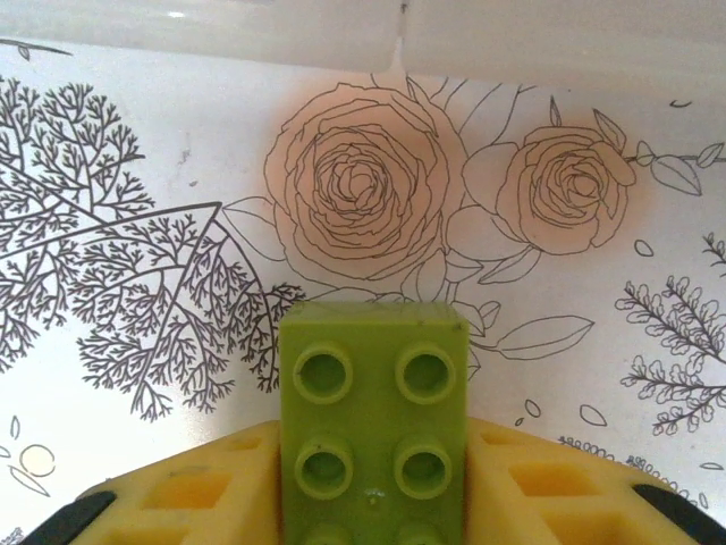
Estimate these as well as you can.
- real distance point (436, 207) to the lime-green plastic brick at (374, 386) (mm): 38
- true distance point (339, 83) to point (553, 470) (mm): 79
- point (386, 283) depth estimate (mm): 91
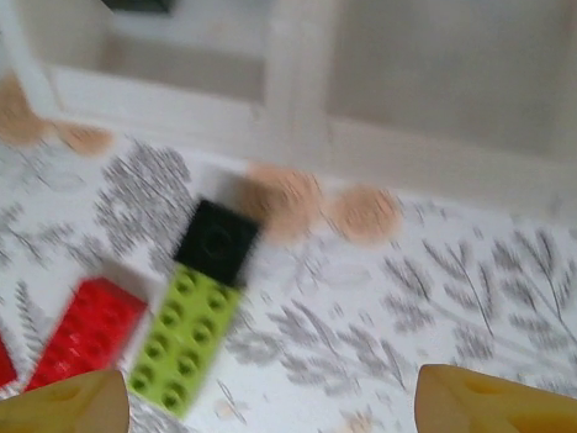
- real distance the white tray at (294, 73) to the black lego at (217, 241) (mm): 83
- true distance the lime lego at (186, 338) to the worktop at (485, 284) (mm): 138
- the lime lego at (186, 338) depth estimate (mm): 215
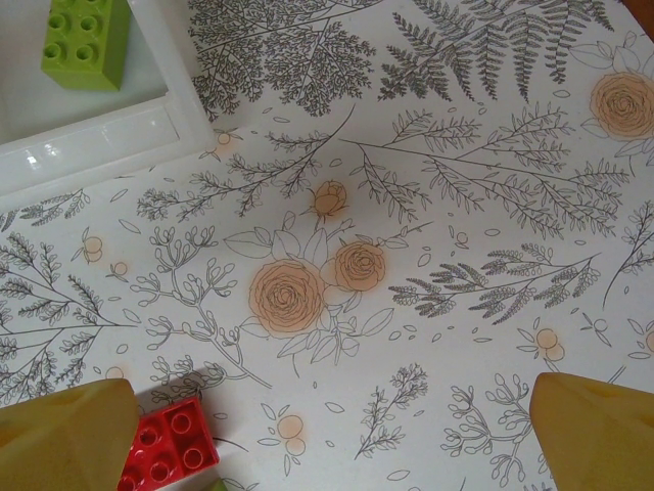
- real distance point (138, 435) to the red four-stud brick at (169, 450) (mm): 16
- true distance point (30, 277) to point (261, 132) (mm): 146
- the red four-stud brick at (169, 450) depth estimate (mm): 180
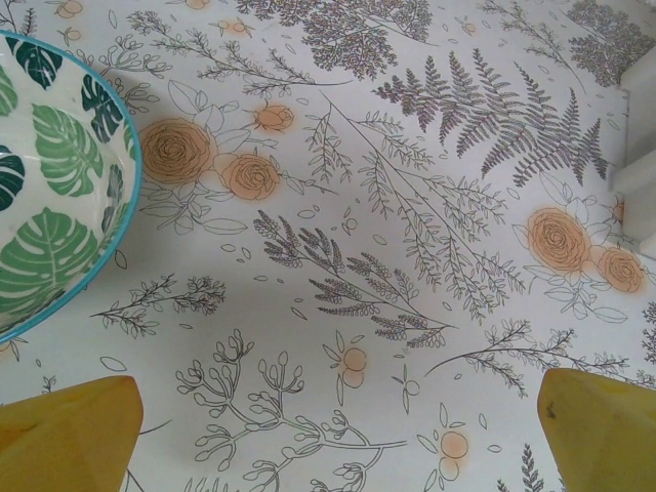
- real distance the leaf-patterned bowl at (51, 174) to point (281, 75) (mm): 130
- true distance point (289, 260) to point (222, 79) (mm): 113
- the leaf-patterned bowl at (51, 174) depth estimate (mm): 175
